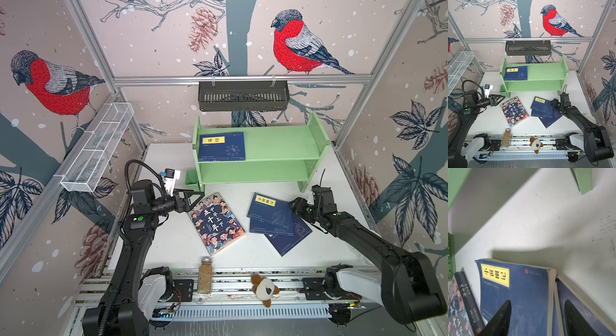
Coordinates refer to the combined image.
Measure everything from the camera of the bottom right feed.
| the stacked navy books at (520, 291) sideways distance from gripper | 2.6 cm to the left |
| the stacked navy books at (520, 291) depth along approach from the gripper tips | 4.5 cm |
